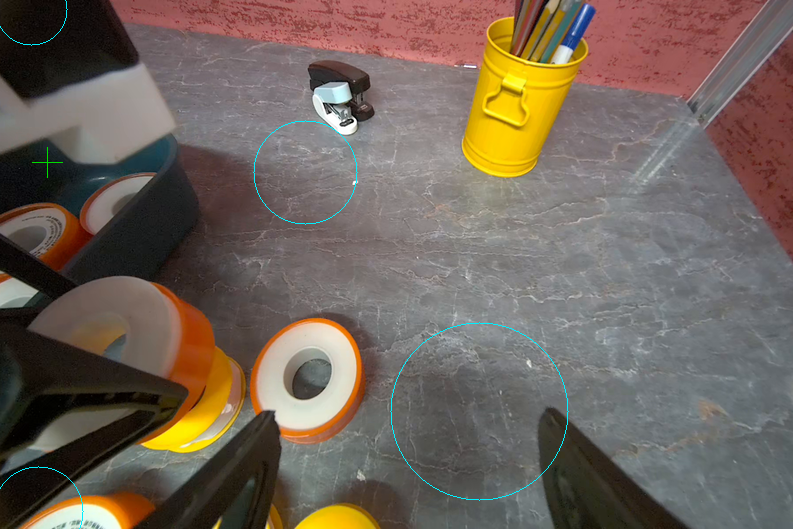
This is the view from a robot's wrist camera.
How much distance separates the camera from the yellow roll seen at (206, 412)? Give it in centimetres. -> 17.1 cm.
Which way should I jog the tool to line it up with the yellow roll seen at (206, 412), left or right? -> Left.
